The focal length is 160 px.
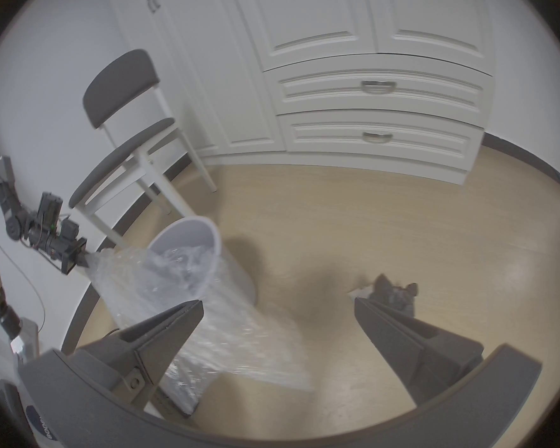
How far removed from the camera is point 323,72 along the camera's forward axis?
398 millimetres

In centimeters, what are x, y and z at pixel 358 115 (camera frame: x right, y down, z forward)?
(27.5, -37.5, 47.2)

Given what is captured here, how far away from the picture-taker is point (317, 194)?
62.8 centimetres

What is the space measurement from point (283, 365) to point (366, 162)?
0.749 metres

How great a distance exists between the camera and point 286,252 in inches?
19.82

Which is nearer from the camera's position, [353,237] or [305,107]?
[353,237]

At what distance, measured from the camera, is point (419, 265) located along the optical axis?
35.7cm

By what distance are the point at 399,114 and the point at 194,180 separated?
116.9 centimetres

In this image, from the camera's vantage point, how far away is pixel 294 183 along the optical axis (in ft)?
2.315

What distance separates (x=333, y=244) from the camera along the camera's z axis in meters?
0.477

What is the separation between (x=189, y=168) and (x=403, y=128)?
142.5cm

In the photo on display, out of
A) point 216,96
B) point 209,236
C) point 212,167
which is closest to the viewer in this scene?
point 209,236

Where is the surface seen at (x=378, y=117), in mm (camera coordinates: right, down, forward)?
(337, -359, 444)

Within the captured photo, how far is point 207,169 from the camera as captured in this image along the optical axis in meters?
1.064

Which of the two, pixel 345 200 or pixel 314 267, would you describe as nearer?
pixel 314 267

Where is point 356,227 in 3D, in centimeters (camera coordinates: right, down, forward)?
(24.1, 1.1, 48.9)

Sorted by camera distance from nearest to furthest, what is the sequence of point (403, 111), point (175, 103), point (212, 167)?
point (403, 111)
point (175, 103)
point (212, 167)

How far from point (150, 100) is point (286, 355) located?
1523 millimetres

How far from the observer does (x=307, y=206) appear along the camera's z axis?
60.0 centimetres

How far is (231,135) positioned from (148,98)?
74.3 cm

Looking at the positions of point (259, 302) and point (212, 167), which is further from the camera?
point (212, 167)

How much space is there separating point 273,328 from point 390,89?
759mm

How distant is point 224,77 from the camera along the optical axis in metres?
0.525
